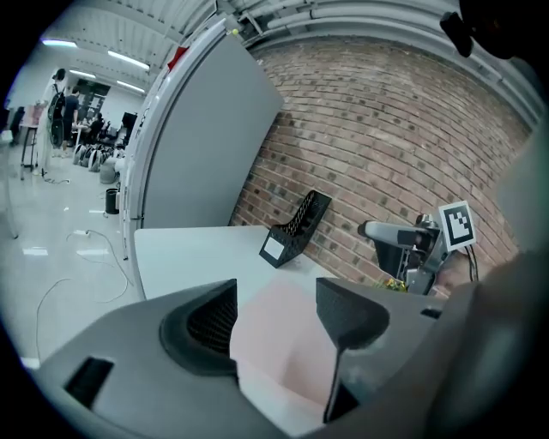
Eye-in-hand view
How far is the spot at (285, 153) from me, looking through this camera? Roughly 69.1 centimeters
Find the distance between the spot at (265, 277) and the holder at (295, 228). Roughly 30.6 centimeters
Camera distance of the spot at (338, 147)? Roughly 55.2 centimeters
